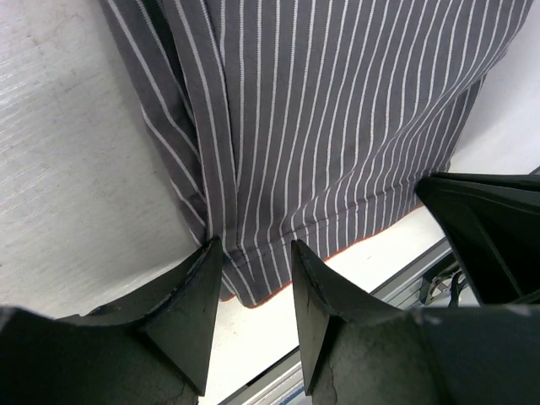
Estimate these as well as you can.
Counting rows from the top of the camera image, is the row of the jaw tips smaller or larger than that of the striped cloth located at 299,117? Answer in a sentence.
The row number is larger for the jaw tips.
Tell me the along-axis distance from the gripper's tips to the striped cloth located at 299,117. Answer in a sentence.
Along where the gripper points, the separation between its tips and the striped cloth located at 299,117 is 27 mm.
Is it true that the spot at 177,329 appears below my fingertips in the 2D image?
Yes.
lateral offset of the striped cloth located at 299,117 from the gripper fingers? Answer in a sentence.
The lateral shift required before the jaws line up with the striped cloth located at 299,117 is 16 mm to the right.
